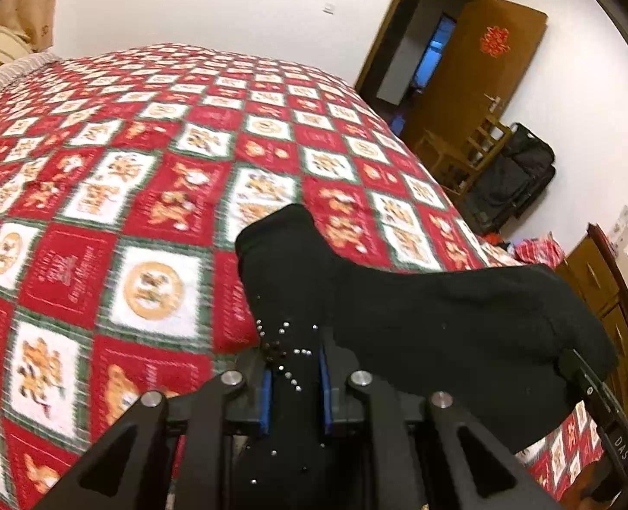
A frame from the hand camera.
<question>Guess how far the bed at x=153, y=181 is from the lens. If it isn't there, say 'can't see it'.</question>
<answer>9.3 inches.</answer>
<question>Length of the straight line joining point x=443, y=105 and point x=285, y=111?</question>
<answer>78.4 inches.</answer>
